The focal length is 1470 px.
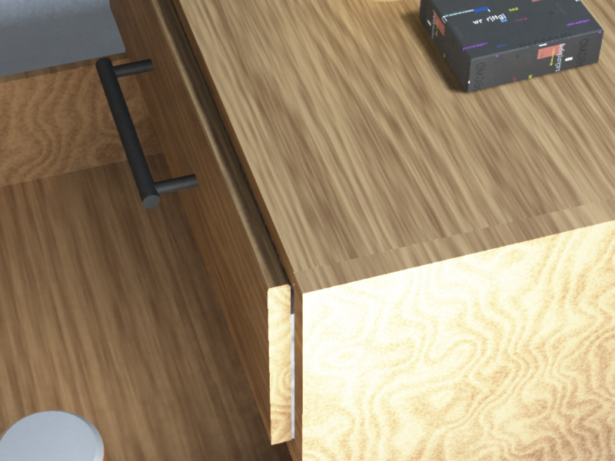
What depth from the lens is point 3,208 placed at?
1175 millimetres

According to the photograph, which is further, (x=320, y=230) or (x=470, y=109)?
(x=470, y=109)

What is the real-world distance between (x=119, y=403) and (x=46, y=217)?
19.8cm

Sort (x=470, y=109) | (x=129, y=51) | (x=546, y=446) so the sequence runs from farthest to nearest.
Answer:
(x=129, y=51)
(x=546, y=446)
(x=470, y=109)

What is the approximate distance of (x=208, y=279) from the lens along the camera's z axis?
112.3 cm

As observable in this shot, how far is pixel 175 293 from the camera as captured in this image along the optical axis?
111.2cm

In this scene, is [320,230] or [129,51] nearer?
[320,230]

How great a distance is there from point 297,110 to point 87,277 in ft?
1.209

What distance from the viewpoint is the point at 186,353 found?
3.518ft

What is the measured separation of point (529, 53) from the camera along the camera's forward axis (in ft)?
2.667

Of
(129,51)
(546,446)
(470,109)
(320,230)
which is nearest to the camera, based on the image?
(320,230)

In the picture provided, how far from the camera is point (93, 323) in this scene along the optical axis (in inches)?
42.99

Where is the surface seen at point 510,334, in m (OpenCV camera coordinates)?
(0.109, 0.056, 0.792)

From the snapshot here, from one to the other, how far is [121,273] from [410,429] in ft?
1.212

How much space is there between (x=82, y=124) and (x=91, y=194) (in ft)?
0.188

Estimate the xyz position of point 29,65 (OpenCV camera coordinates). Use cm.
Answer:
(-25.0, -14.9, 132.7)

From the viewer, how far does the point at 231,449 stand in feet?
3.325

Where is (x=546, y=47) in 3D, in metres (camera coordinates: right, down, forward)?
(0.132, -0.101, 0.814)

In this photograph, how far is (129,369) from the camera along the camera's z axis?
3.482 ft

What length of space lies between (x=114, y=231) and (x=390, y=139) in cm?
41.7

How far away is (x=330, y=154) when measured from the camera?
784 mm

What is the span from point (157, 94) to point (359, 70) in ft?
0.616
